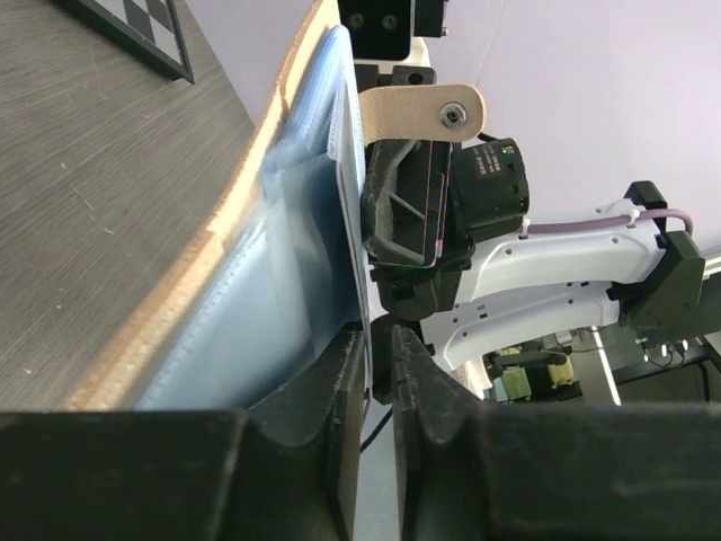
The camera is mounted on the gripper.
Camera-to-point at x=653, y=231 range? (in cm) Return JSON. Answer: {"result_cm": 39.9}
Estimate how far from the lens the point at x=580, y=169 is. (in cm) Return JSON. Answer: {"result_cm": 73.2}
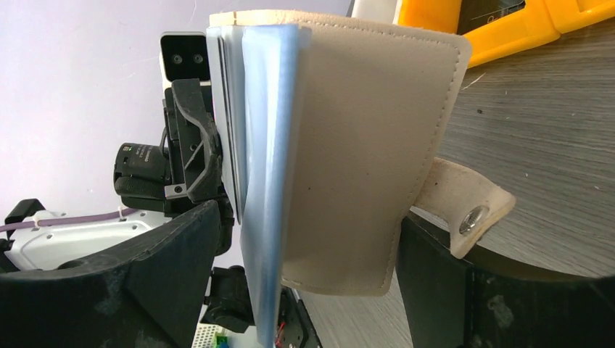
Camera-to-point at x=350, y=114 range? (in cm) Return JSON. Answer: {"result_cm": 9.9}
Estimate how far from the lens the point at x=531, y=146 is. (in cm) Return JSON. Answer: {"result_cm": 23.6}
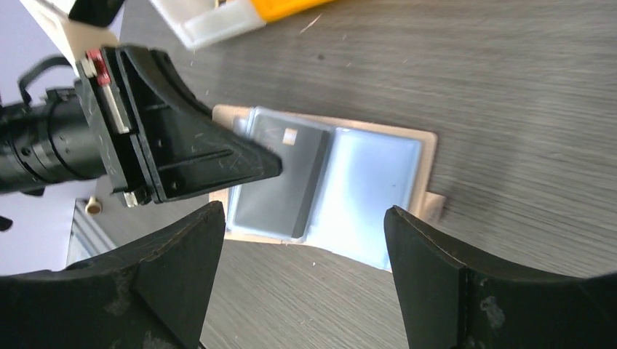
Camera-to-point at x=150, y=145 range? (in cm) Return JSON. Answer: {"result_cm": 19.5}
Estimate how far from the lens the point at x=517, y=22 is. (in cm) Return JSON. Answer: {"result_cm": 18.8}
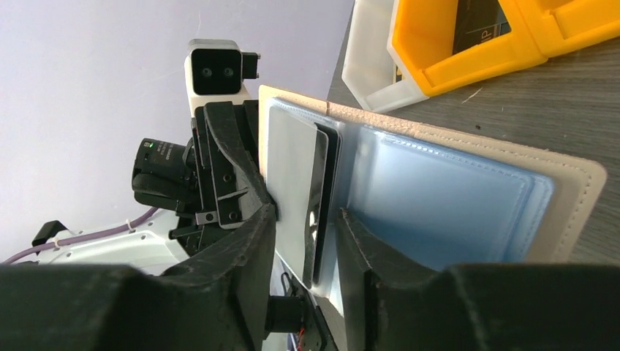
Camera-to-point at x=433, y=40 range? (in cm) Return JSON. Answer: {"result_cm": 31.3}
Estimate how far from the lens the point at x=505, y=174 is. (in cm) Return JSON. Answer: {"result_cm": 9.1}
